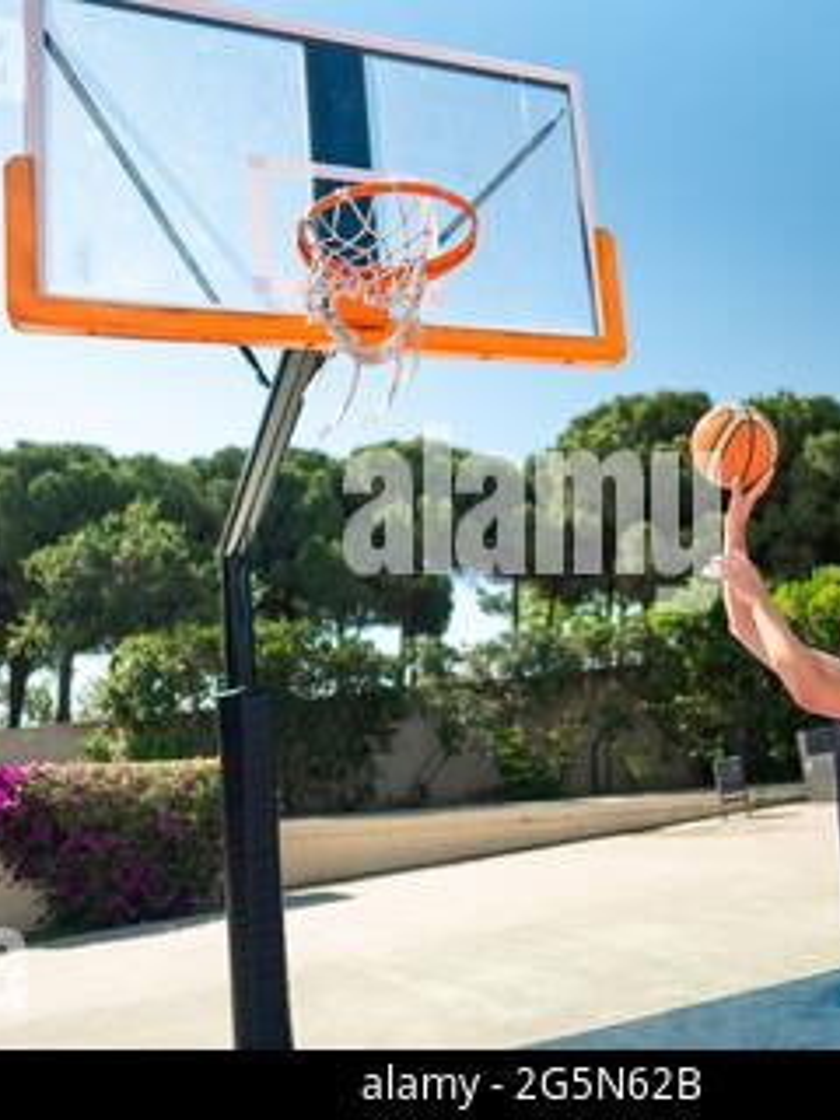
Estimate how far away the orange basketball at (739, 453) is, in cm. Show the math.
Edges: (733, 401), (733, 490)
Real size ≈ 28.9 cm
Size in pixels = 490 - 401 = 89 px
Focal length ≈ 1160 px
Distance from the camera = focal length · real size / size in pixels = 1160 · 28.9 / 89 = 376.7 cm
